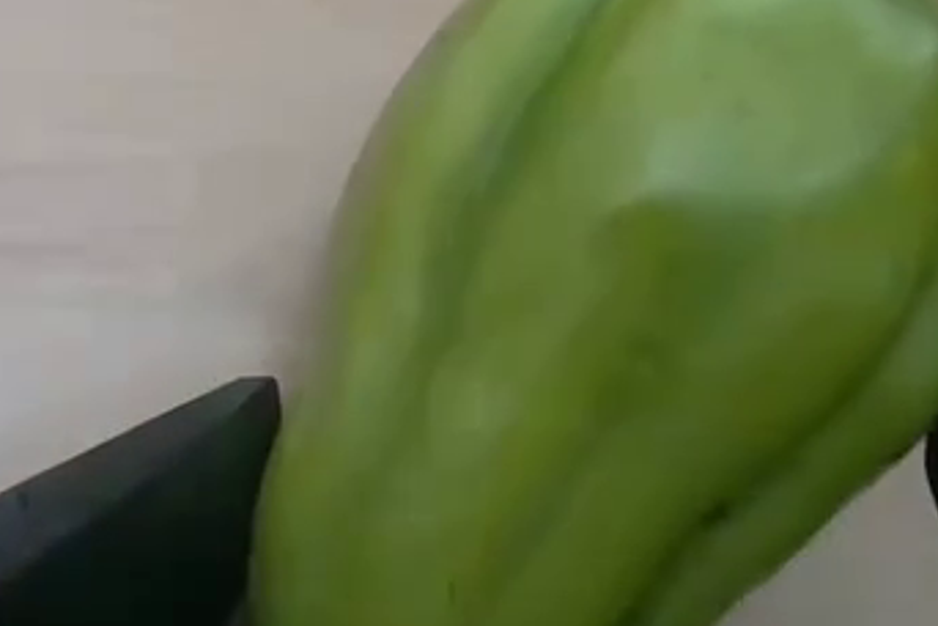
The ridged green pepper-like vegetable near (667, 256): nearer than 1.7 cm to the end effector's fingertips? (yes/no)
No
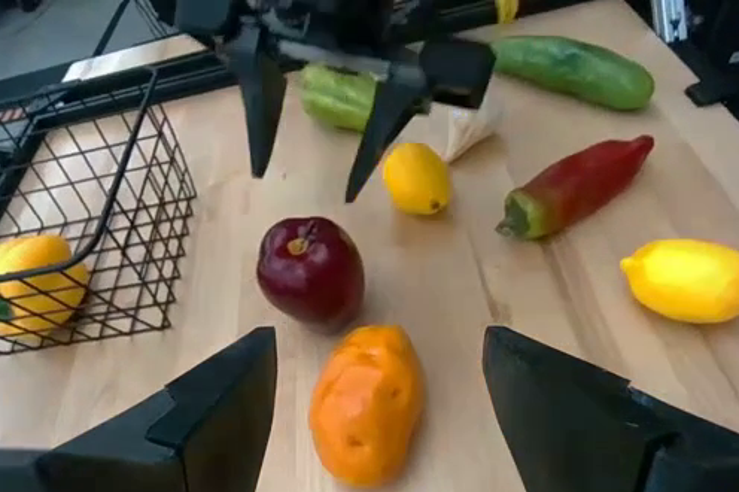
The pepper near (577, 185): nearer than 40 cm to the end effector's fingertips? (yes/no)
Yes
